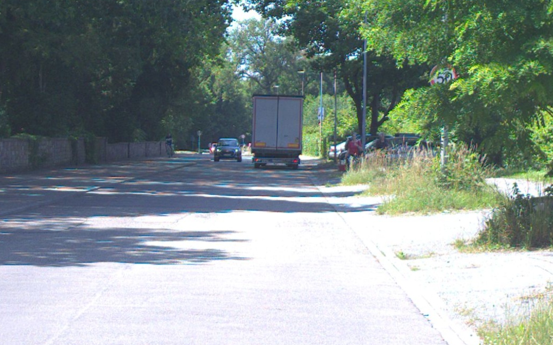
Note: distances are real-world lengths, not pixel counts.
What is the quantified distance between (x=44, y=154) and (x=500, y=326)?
56.4 m

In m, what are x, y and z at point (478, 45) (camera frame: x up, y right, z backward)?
(1.71, 2.73, -24.76)

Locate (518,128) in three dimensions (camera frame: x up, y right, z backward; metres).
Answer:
(0.60, 3.28, -24.80)

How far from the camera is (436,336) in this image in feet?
48.3

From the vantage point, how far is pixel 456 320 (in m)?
16.3

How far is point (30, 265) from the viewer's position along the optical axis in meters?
22.1

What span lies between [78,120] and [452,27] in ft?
181

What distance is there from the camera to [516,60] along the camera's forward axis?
2309 cm

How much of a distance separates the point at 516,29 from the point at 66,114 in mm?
57717

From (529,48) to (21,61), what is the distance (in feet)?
143

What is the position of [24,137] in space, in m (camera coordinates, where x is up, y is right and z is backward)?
(1.25, -9.07, -65.91)

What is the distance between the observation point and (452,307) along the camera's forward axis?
1738 cm

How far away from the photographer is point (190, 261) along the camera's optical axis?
23.4m

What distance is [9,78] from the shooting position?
69.0 metres

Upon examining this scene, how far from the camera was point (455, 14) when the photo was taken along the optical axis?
24289mm

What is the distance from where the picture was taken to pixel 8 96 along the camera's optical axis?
68.3 m
